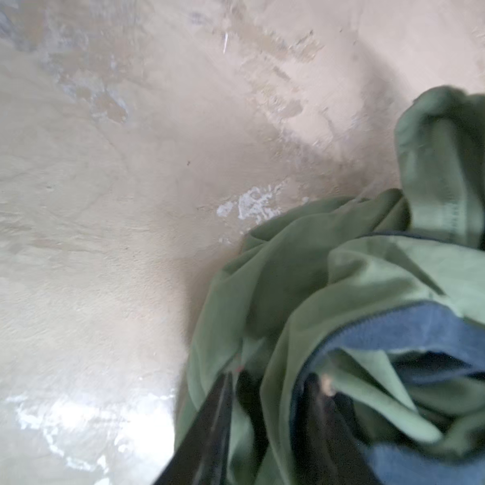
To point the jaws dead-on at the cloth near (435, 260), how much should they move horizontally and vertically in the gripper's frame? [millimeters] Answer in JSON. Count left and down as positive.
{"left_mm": -73, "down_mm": -27}

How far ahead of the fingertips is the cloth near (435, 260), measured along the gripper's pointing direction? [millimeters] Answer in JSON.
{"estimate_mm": 37}

